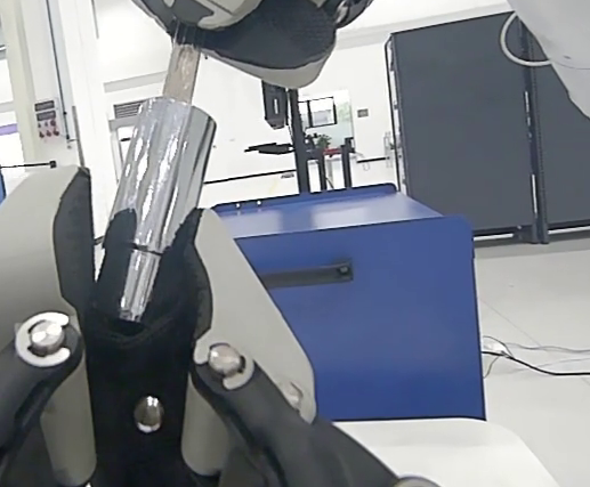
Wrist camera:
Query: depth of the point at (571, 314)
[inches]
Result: The camera is 111.7 in from the point at (571, 314).
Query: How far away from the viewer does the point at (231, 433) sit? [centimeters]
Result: I'd estimate 9.0 cm.
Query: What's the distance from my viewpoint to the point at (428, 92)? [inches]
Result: Depth: 166.5 in.
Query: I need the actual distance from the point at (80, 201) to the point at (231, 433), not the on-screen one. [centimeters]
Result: Straight line: 5.9 cm.
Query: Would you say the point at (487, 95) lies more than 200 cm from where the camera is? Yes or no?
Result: yes
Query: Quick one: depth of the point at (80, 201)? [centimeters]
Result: About 11.4 cm.
